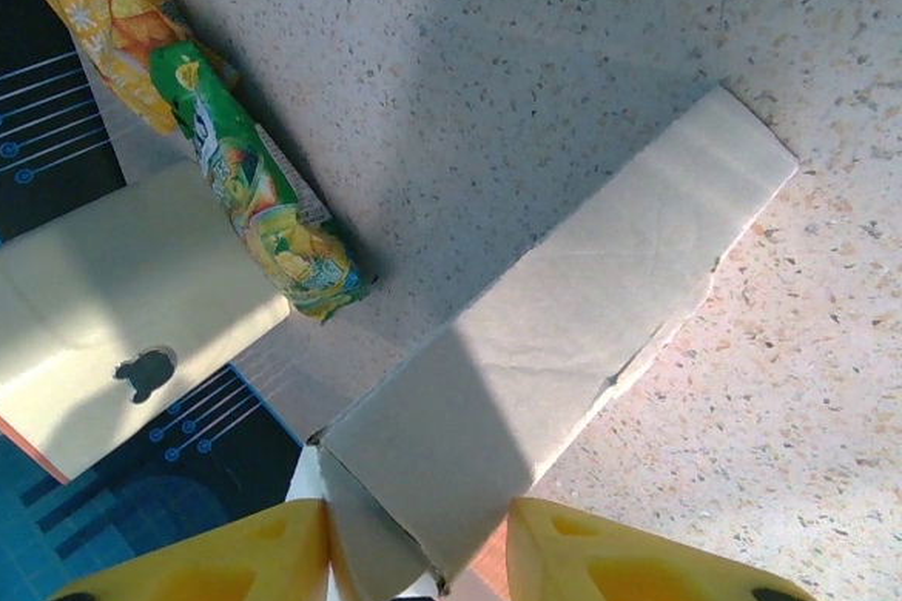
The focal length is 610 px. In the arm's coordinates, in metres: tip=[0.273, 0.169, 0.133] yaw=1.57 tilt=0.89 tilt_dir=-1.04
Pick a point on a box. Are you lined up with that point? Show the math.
Box: pixel (563, 347)
Spot straight below the gripper: (419, 529)
Offset right in the image ≈ -0.004 m
Offset up in the image ≈ 0.007 m
Image right, in the arm's axes = (cos(yaw), sin(yaw)) = (cos(1.57), sin(1.57)) = (0.001, 1.000)
Image up, in the arm's axes = (-sin(yaw), cos(yaw)) = (-1.000, 0.001)
Move = offset right × image right + offset up × image up = -0.004 × (0.001, 1.000) + 0.007 × (-1.000, 0.001) = (-0.007, -0.004) m
New position = tip + move = (0.273, 0.169) + (-0.007, -0.004) = (0.266, 0.165) m
Length of the move = √((-0.007)² + (-0.004)²) = 0.008 m
Lined up (within 0.02 m)? 0.008 < 0.02, so yes
